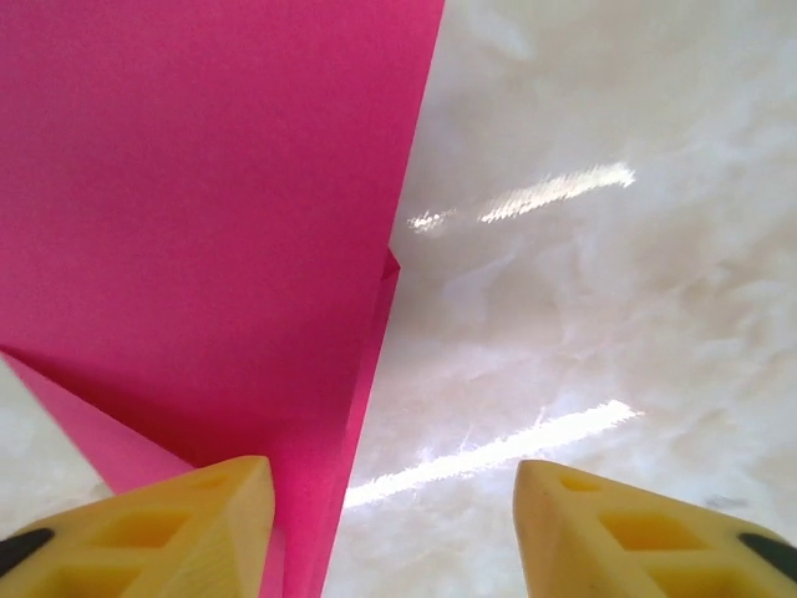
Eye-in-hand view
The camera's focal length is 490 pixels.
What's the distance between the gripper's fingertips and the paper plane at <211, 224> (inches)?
My estimate: 3 in.

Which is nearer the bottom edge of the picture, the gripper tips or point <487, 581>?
Point <487, 581> is nearer the bottom of the picture than the gripper tips.

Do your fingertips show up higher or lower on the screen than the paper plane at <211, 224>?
The fingertips are lower in the image.

